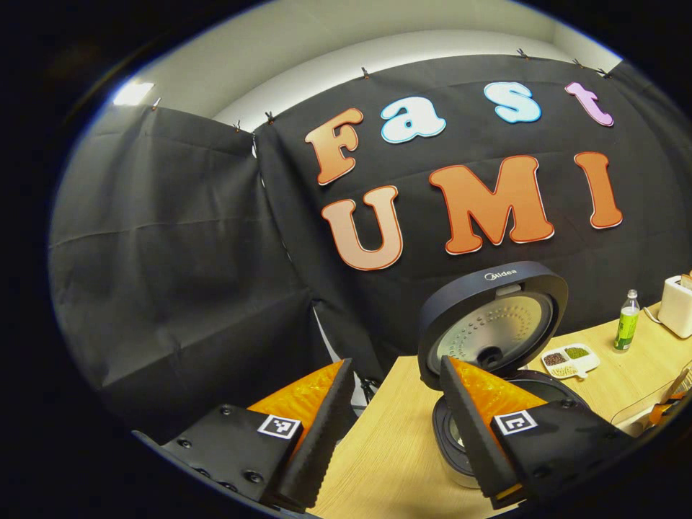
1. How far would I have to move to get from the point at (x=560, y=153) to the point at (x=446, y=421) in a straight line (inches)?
34.7 in
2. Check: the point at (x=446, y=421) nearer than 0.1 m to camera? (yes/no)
no
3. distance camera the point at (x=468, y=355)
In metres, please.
0.292 m
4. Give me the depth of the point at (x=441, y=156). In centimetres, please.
64.1 cm
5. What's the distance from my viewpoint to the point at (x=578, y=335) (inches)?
16.7 in
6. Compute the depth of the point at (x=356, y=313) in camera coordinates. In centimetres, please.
104.8 cm
